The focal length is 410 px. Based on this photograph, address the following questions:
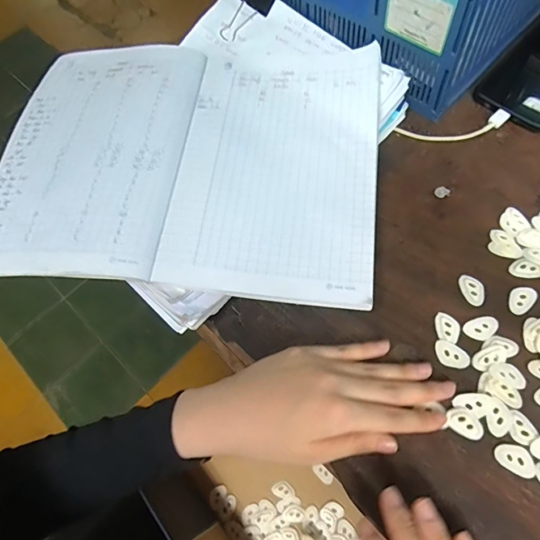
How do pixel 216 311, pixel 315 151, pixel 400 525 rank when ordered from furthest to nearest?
pixel 315 151, pixel 216 311, pixel 400 525

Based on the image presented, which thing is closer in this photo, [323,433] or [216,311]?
[323,433]

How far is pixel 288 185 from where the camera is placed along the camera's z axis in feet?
1.174

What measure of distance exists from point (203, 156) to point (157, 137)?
0.045 metres

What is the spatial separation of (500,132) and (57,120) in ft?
1.375

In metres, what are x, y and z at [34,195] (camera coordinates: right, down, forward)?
(-0.205, -0.065, 0.370)

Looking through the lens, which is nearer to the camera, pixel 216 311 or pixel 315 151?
pixel 216 311

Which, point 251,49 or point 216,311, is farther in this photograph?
point 251,49

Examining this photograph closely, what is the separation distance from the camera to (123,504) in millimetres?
500

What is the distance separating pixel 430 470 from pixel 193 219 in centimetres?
25.6

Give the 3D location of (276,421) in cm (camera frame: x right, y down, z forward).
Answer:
(0.4, 9.9, 26.7)

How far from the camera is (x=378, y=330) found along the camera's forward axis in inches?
12.74

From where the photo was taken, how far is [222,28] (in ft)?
1.423

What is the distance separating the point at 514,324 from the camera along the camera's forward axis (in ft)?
1.022

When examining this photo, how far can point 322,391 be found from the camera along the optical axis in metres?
0.267

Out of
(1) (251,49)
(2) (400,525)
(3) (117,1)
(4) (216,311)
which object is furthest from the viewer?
(3) (117,1)

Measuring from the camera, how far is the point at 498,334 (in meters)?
0.310

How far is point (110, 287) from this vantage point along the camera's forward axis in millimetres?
1118

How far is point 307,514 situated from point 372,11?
1.630 feet

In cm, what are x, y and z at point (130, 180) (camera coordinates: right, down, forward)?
(-11.6, -7.4, 35.1)

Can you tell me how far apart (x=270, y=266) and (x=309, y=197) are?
71 millimetres

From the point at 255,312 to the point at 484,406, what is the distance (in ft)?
0.606

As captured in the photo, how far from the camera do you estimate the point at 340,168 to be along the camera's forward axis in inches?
14.22
